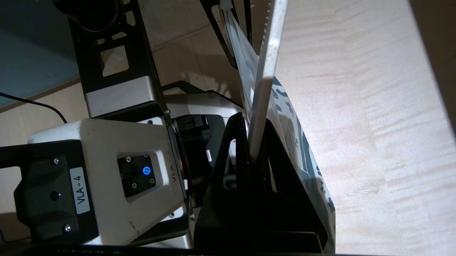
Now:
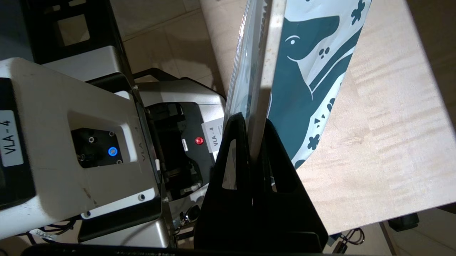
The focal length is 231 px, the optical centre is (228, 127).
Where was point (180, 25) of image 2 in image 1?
[207, 36]
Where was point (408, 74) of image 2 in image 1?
[427, 129]
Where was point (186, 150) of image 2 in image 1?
[210, 160]
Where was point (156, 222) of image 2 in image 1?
[184, 238]
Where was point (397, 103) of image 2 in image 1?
[414, 157]
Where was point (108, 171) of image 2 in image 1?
[147, 200]
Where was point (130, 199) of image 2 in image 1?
hidden
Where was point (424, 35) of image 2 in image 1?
[445, 91]
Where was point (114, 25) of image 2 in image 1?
[150, 56]
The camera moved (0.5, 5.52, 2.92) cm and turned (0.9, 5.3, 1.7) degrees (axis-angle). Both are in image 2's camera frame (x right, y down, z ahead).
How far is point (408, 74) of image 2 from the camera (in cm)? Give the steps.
Same point in image 1: (427, 129)
Lens distortion: small
Without the rotation = (427, 129) rotated by (-0.9, -5.3, -1.7) degrees = (392, 127)
Disparity in y = 127 - 74 = 53 px
Pixels from centre = 127 - 127 = 0 px
Depth = (focal length · move down - pixels from centre · move ahead) / disparity = (231 · 5.52 - 0 · 2.92) / 53 = (1275.12 - 0) / 53 = 1275.12 / 53 = 24.1 cm
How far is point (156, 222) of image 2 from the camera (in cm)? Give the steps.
Same point in image 1: (184, 238)
Lens distortion: small
Without the rotation = (184, 238) rotated by (-0.9, -5.3, -1.7) degrees = (164, 247)
Disparity in y = 247 - 222 = 25 px
Pixels from centre = 247 - 127 = 120 px
Depth = (focal length · move down - pixels from centre · move ahead) / disparity = (231 · 5.52 - 120 · 2.92) / 25 = (1275.12 - 350.4) / 25 = 924.72 / 25 = 37.0 cm
